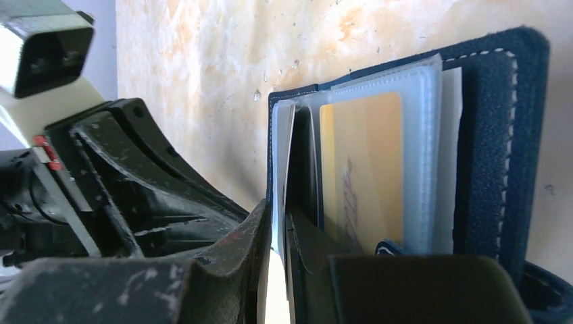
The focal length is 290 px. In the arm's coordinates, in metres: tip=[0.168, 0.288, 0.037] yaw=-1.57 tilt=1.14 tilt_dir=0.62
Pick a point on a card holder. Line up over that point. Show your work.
Card holder: pixel (488, 229)
Going straight down, the gripper lands at: (316, 199)
Error right in the picture ≈ 0.091 m
Error up in the picture ≈ 0.005 m (measured parallel to the ground, though from here the point appears below the landing spot)
Picture right, in the arm's axes = (cos(yaw), sin(yaw)) = (cos(-1.57), sin(-1.57)) = (0.001, -1.000)
Picture up, in the arm's axes = (-sin(yaw), cos(yaw)) = (1.000, 0.001)
Move = error right * picture right + error up * picture up = 0.091 * (0.001, -1.000) + 0.005 * (1.000, 0.001) = (0.005, -0.091) m
New position = tip + move = (0.168, 0.288) + (0.005, -0.091) = (0.173, 0.197) m
Distance to move = sqrt(0.005^2 + (-0.091)^2) = 0.091 m
Lined up to begin with (within 0.02 m)? 0.091 >= 0.02, so no
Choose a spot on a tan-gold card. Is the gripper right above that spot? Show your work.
Tan-gold card: pixel (361, 121)
Going straight down, the gripper lands at: (316, 199)
Error right in the picture ≈ 0.057 m
Error up in the picture ≈ 0.037 m
Picture right, in the arm's axes = (cos(yaw), sin(yaw)) = (cos(-1.57), sin(-1.57)) = (0.001, -1.000)
Picture up, in the arm's axes = (-sin(yaw), cos(yaw)) = (1.000, 0.001)
Move = error right * picture right + error up * picture up = 0.057 * (0.001, -1.000) + 0.037 * (1.000, 0.001) = (0.037, -0.057) m
New position = tip + move = (0.168, 0.288) + (0.037, -0.057) = (0.205, 0.231) m
Distance to move = sqrt(0.037^2 + (-0.057)^2) = 0.068 m
Lined up (within 0.02 m)? 0.068 >= 0.02, so no
